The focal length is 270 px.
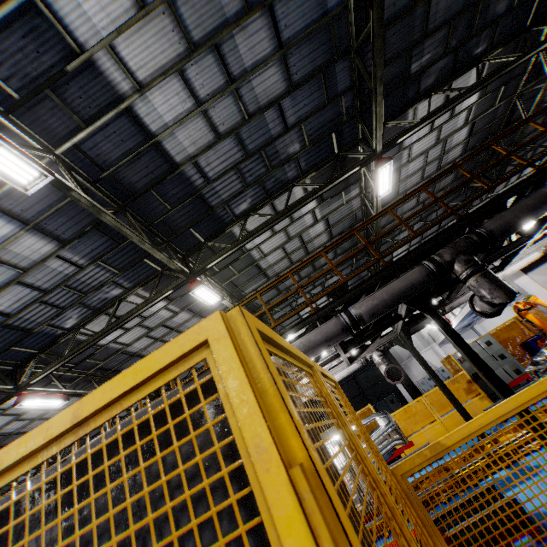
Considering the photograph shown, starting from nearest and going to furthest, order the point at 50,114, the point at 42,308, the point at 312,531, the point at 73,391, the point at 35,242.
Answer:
the point at 312,531 → the point at 50,114 → the point at 35,242 → the point at 42,308 → the point at 73,391

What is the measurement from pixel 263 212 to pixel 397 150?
6.09 metres

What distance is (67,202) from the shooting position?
22.7 feet

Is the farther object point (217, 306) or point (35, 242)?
point (217, 306)

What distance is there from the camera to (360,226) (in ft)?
23.1

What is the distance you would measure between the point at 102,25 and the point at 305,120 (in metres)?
5.17

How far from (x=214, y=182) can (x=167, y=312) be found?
666 cm

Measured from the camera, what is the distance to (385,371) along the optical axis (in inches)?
344

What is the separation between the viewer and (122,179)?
282 inches

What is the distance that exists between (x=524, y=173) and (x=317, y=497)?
84.7 feet

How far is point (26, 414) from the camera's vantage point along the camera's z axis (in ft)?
42.9

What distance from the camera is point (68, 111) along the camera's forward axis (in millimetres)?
5625

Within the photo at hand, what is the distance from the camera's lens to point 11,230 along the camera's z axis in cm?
688

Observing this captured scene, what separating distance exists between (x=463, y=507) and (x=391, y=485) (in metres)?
3.49

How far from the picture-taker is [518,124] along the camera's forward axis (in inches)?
268

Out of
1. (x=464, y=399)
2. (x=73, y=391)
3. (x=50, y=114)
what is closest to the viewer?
(x=50, y=114)

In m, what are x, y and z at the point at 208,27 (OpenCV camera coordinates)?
(-1.36, -5.11, 5.69)

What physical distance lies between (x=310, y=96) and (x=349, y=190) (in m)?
4.69

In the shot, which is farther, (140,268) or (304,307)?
(140,268)

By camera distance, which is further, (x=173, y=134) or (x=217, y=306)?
(x=217, y=306)

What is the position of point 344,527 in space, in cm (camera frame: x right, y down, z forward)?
(13, 47, 50)

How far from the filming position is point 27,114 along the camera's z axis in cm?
543

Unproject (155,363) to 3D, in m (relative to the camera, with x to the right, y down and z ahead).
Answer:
(-0.32, 0.24, 0.73)
